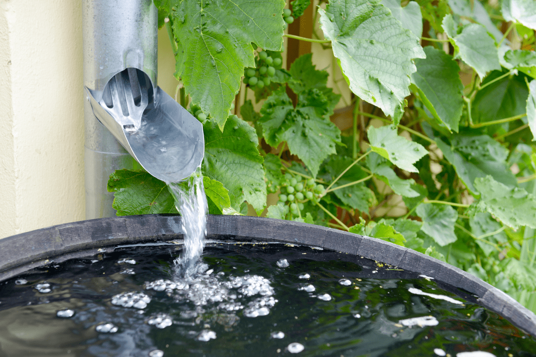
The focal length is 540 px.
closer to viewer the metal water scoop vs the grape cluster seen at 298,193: the metal water scoop
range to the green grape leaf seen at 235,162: 626 mm
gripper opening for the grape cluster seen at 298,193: 55 mm
